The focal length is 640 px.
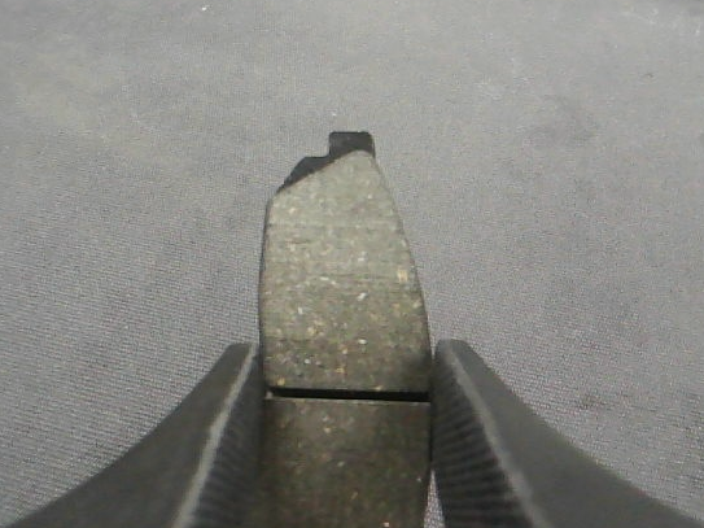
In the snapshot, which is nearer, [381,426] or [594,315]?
[381,426]

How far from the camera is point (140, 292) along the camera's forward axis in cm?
36.7

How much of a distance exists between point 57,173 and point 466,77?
306 mm

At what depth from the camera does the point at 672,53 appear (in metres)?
0.52

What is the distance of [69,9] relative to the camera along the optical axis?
547 mm

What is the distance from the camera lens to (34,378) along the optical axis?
334mm

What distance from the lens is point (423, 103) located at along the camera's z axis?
0.48 meters

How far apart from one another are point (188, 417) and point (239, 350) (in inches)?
0.93

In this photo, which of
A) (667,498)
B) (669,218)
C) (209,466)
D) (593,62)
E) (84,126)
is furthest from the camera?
(593,62)

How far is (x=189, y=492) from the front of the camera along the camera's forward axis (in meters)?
0.07

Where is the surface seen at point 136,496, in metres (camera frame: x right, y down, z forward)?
(-0.023, 0.025, 0.071)

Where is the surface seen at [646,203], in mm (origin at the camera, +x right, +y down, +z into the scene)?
(189, -40, 417)

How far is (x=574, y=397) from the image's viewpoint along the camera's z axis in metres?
0.33

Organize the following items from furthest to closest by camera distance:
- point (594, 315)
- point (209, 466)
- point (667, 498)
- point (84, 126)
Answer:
point (84, 126)
point (594, 315)
point (667, 498)
point (209, 466)

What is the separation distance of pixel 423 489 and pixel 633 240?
0.32 meters

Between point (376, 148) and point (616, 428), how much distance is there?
0.23m

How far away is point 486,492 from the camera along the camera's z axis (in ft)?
0.28

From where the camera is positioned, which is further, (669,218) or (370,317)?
(669,218)

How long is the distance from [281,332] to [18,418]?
0.822 ft

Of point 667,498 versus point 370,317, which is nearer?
point 370,317

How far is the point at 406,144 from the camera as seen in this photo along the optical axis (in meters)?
0.45

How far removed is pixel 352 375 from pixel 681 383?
0.27 meters

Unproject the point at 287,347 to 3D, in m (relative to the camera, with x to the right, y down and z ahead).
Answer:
(-0.013, 0.016, 0.129)
